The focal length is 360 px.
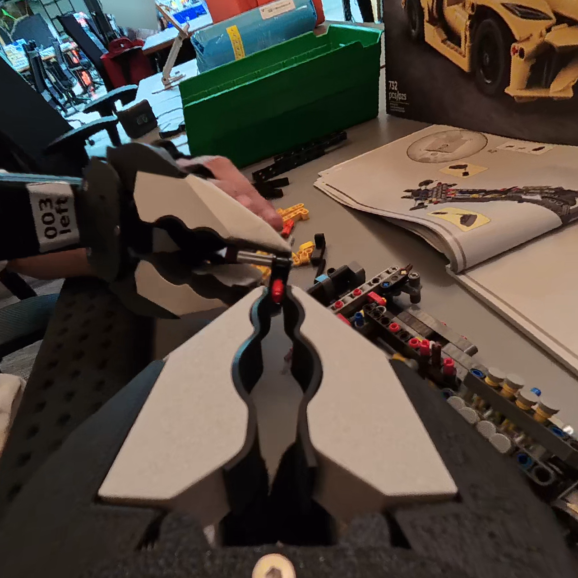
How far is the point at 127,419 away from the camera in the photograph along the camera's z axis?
0.245 feet

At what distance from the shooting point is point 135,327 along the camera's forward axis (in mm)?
306

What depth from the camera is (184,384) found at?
8.5 centimetres

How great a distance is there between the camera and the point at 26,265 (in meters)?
0.38

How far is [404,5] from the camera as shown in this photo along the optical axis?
47.3 cm

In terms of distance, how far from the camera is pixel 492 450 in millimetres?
69

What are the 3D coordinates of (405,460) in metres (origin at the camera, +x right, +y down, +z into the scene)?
(0.022, 0.034, 0.067)

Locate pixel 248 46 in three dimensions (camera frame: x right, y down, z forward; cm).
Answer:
(-12.5, -70.0, 116.6)

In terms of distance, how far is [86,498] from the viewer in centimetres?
5.9

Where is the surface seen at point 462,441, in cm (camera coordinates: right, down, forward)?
(3.5, 3.2, 7.1)

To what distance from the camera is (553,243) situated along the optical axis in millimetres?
276

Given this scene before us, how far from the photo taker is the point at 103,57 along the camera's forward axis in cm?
282.9
